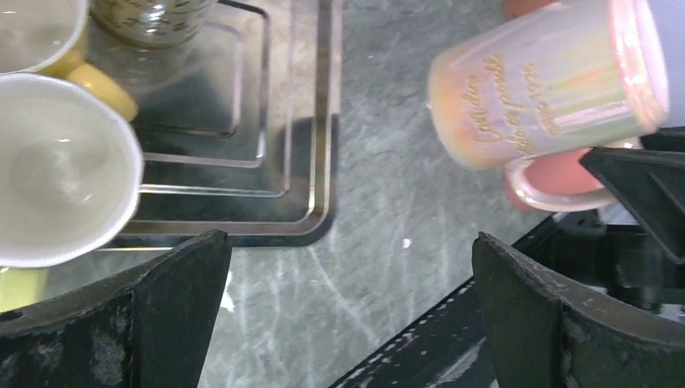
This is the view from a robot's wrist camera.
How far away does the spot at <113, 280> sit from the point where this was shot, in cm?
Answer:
10.2 centimeters
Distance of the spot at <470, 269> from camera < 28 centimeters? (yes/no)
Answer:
No
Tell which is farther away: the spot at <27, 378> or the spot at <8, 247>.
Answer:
The spot at <8, 247>
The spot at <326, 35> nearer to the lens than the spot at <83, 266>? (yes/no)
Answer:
No
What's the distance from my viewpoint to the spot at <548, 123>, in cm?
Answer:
23.0 centimeters
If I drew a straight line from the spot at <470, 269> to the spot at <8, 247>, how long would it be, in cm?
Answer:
39.6 centimeters
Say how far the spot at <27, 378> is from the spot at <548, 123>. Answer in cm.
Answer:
23.6 centimeters
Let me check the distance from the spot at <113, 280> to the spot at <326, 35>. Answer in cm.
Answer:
32.6 centimeters
